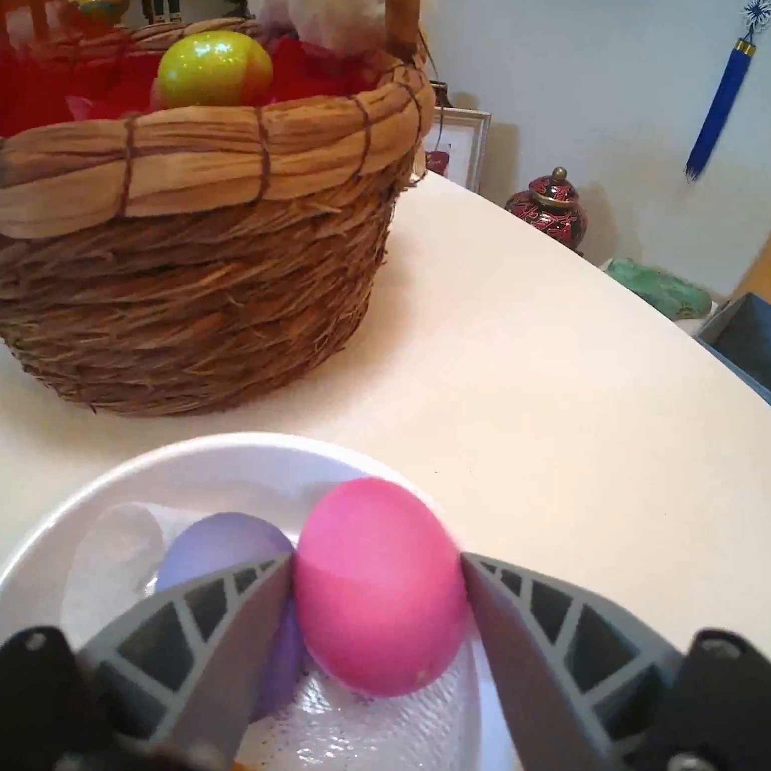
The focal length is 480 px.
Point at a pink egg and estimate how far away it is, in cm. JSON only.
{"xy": [379, 592], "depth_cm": 10.6}
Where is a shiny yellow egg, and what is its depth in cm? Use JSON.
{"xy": [207, 68], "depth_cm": 16.1}
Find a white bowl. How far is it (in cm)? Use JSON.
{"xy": [269, 476], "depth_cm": 15.2}
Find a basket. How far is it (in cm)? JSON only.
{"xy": [167, 263], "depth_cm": 14.7}
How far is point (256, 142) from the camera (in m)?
0.130
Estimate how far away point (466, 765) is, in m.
0.107
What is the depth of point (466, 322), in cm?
27.5
